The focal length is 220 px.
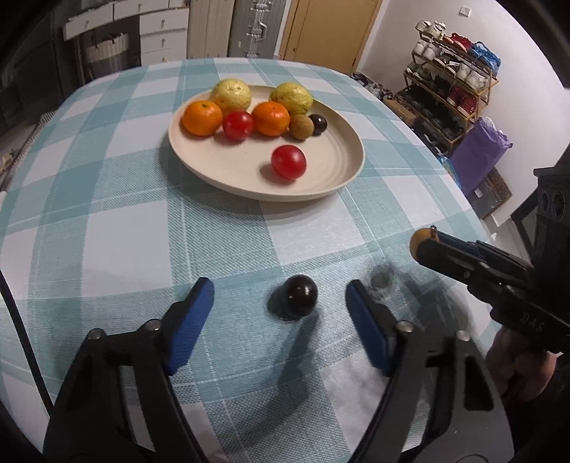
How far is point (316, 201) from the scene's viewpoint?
18.9 cm

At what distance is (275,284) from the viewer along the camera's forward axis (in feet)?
0.462

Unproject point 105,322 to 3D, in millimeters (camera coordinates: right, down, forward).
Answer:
(-114, 65, 98)

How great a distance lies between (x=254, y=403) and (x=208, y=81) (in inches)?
16.19

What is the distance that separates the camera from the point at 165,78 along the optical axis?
0.291 meters

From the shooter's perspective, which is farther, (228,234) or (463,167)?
(463,167)

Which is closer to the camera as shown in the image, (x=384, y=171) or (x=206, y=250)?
(x=206, y=250)

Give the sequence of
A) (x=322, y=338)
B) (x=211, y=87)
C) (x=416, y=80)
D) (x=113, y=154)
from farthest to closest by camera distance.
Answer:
(x=416, y=80), (x=211, y=87), (x=113, y=154), (x=322, y=338)

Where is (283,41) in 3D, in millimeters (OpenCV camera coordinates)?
(31, -1738, 1576)

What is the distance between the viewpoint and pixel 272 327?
12.5 cm

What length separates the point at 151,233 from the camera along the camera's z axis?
0.141m

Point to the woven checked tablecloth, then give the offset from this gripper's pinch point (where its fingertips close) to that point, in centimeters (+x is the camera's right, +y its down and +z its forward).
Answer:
(106,228), offset (-13.5, -3.1, 0.2)

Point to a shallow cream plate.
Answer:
[320,185]

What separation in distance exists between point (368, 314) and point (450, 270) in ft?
0.245

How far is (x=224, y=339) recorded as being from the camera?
11.4cm

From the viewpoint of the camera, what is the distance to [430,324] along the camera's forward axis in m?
0.141

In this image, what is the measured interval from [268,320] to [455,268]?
0.408 feet

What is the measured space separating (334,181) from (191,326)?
0.168m

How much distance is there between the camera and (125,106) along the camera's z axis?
0.227m
